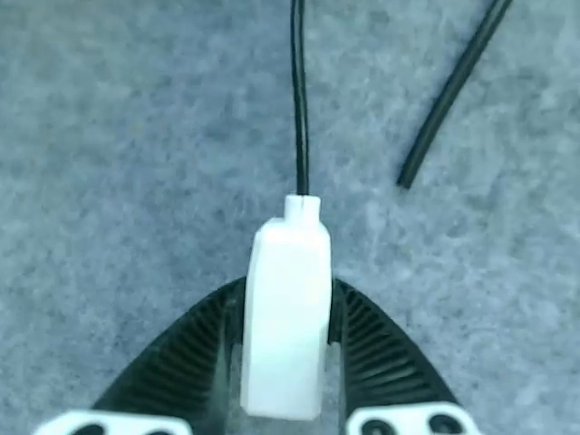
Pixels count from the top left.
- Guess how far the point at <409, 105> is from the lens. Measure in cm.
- Its depth is about 11.8 cm.
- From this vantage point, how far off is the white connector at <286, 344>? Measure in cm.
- Roughly 10.7 cm from the viewpoint.
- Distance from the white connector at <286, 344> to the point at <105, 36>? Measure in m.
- That's roughly 0.110 m.
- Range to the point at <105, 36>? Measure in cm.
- It's 12.9 cm away.
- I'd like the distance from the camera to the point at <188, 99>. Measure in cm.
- 12.7 cm from the camera.
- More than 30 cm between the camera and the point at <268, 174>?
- Nope.
